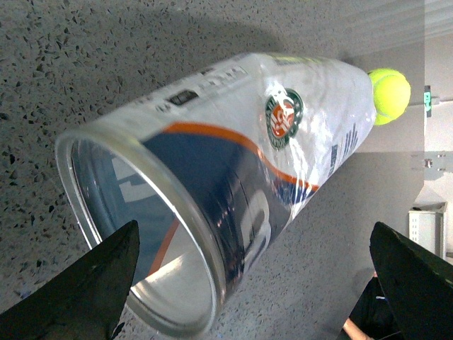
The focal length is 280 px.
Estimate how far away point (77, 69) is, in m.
0.114
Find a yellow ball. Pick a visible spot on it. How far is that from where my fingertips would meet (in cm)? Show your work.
Where the fingertips would meet: pixel (250, 233), depth ≈ 10.2 cm
Yellow ball: pixel (391, 85), depth ≈ 32.7 cm
Ahead = object depth − fingertip depth = 32.7 − 10.2 = 22.5 cm
Right of the fingertips ≈ 18.4 cm
Down from the fingertips ≈ -12.5 cm
Total distance = √(ahead² + right² + down²) = √(22.5² + 18.4² + (-12.5)²) = 31.6 cm
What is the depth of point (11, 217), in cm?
9.9
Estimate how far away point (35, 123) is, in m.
0.104
